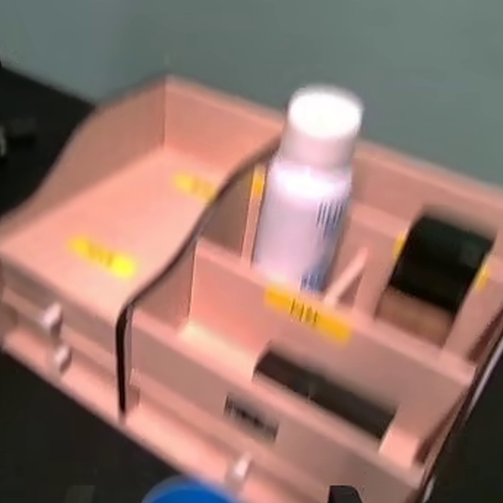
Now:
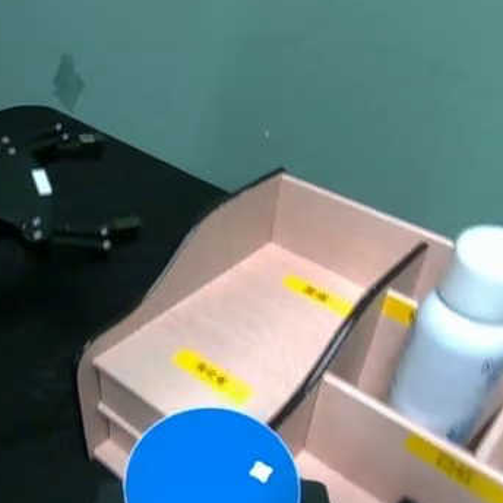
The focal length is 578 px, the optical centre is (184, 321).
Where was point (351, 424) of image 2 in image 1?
[223, 288]
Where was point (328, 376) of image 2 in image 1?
[199, 250]
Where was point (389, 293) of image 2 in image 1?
[255, 177]
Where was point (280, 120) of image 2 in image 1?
[179, 41]
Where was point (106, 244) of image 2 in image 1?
[1, 143]
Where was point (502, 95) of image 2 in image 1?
[370, 4]
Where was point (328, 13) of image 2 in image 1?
out of view
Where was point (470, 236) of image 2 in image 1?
[300, 101]
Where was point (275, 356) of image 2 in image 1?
[161, 239]
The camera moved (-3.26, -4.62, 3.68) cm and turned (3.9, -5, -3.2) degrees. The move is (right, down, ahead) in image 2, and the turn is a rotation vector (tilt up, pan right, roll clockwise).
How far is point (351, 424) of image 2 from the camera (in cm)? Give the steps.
Same point in image 1: (223, 288)
Lens distortion: small
Without the rotation = (223, 288) rotated by (-3.9, 5, 3.2) degrees = (275, 331)
Shift in y = 331 - 424 = -93 px
Pixels from centre = 331 - 321 = 10 px
Depth = (focal length × move down - pixels from centre × move ahead) / shift = (578 × (-4.62) - 10 × 3.68) / (-93) = (-2670.36 - 36.8) / (-93) = -2707.16 / (-93) = 29.1 cm
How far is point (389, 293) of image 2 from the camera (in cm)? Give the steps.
Same point in image 1: (255, 177)
Lens distortion: small
Without the rotation = (255, 177) rotated by (-3.9, 5, 3.2) degrees = (312, 222)
Shift in x = 312 - 389 = -77 px
Pixels from centre = 312 - 184 = 128 px
Depth = (focal length × move right - pixels from centre × move ahead) / shift = (578 × (-3.26) - 128 × 3.68) / (-77) = (-1884.28 - 471.04) / (-77) = -2355.32 / (-77) = 30.6 cm
